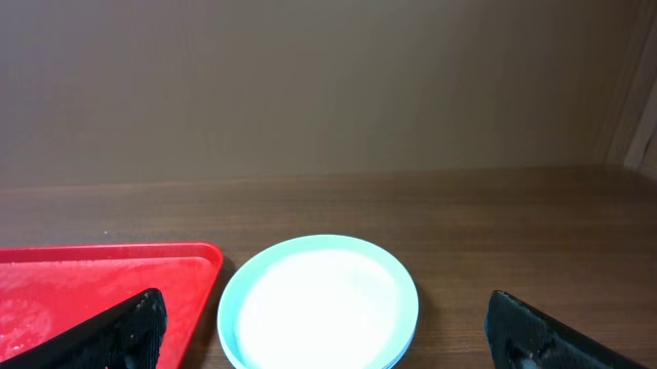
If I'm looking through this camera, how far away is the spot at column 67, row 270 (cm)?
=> It's 40.1 centimetres away.
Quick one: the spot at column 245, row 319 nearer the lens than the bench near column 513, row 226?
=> yes
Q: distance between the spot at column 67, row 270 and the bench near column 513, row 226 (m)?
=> It comes to 0.572 metres.
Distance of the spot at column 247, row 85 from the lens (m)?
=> 0.561 metres.
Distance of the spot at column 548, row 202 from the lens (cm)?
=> 49.6 centimetres from the camera.
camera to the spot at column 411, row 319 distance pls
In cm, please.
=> About 28.5 centimetres.
